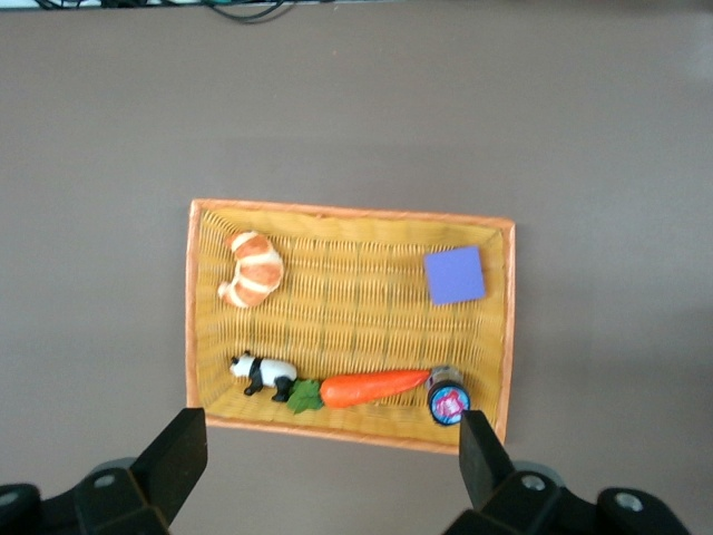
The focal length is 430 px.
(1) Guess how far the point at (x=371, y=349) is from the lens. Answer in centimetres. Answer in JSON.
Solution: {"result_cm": 57.8}
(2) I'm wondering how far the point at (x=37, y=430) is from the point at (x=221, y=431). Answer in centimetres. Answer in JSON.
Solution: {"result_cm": 28.2}
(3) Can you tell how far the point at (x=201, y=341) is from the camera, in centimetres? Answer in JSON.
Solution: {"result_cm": 55.3}
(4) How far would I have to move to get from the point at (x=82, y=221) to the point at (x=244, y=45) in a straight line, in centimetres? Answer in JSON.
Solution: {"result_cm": 33.8}
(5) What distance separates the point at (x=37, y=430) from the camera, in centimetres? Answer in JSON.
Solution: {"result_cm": 63.2}
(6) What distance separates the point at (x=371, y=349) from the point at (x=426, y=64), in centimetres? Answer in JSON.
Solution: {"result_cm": 38.3}
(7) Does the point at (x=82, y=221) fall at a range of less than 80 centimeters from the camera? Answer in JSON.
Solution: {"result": true}
